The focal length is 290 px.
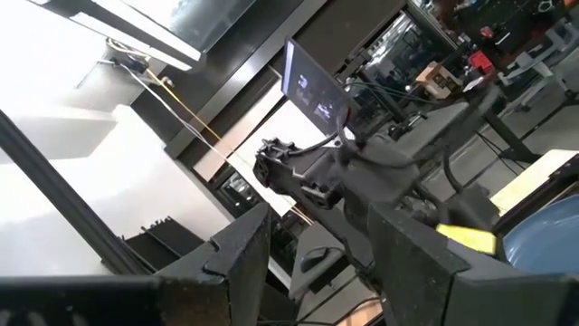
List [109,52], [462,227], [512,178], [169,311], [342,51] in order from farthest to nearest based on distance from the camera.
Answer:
[342,51], [109,52], [512,178], [462,227], [169,311]

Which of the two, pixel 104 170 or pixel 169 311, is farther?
pixel 104 170

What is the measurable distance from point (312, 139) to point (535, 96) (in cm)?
228.3

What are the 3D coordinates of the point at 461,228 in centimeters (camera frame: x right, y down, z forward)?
(15.7, 6.1, 27.4)

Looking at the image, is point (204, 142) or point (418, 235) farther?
point (204, 142)

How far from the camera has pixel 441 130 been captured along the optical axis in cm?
83.9

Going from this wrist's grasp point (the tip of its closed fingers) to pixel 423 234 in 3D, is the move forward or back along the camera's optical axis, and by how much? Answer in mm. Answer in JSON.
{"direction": "back", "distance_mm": 32}

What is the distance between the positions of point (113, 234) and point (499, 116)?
3.63 metres

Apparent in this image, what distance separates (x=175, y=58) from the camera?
7.027ft

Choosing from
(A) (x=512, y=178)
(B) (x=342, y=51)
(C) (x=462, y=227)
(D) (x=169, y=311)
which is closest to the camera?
(D) (x=169, y=311)

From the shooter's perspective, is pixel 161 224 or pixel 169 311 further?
pixel 161 224

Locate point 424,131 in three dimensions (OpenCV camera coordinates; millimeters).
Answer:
(417, -102, 937)

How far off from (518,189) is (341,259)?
49.6 centimetres

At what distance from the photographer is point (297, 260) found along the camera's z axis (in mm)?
1123

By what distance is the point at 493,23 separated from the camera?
174.0 cm

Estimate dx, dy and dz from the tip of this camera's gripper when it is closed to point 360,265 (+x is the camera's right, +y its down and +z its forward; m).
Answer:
(0.097, 0.148, 0.368)

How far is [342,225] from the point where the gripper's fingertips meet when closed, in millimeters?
413

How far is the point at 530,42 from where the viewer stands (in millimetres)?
1787

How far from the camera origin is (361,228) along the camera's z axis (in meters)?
0.33

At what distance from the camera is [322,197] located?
1.064 feet

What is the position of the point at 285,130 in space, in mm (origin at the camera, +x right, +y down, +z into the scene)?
(-97, -358, 3226)

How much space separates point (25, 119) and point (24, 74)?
0.45 meters

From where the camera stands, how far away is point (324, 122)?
125.0cm

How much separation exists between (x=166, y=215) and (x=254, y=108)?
162.7cm

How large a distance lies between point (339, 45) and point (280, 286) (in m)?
2.85

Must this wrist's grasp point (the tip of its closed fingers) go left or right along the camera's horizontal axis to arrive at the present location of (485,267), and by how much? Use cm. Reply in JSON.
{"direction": "right", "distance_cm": 3.0}

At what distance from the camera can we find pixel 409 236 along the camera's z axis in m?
0.08
